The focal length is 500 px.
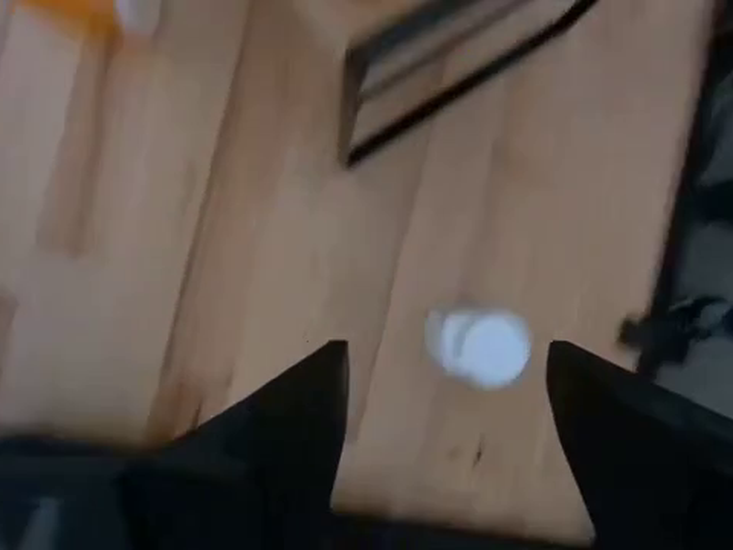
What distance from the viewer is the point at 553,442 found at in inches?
14.18

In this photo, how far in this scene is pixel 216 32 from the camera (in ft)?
1.102

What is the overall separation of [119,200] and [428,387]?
241mm

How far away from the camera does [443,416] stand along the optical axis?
35.3 centimetres

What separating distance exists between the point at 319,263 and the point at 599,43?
266 millimetres

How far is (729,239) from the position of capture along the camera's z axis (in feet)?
1.201

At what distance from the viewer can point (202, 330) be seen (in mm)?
339

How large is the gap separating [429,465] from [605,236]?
0.215 meters

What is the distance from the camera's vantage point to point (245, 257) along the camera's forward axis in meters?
0.340

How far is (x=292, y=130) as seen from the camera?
34.1 cm

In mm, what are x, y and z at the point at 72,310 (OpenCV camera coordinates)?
(-188, 23, 332)

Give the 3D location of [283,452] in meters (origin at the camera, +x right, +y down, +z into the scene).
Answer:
(-0.011, 0.023, 0.064)

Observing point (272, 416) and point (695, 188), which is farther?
point (695, 188)

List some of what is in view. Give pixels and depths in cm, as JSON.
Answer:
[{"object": "white bottle", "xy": [481, 344], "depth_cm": 27.0}]

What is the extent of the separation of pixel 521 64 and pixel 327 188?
0.169m

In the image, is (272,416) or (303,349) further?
(303,349)

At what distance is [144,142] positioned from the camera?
33.4cm

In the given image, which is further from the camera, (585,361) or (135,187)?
(135,187)
